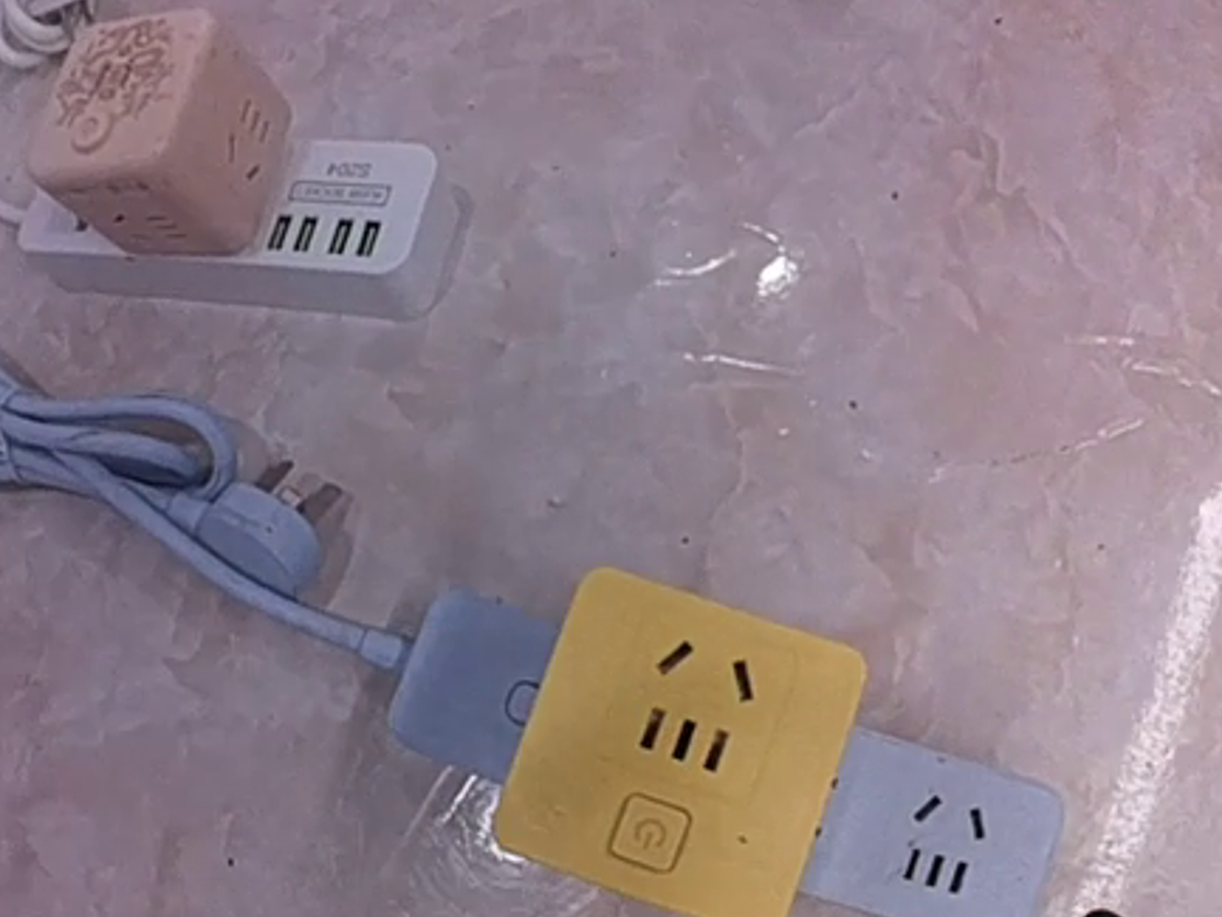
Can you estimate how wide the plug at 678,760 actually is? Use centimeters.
5.7 centimeters, roughly.
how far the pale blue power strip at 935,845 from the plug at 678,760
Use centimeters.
~8.8 centimeters
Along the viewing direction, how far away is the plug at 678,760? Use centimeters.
Estimated at 18.3 centimeters.
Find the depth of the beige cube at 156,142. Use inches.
That's 9.3 inches.
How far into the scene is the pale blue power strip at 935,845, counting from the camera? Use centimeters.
22.7 centimeters or so.
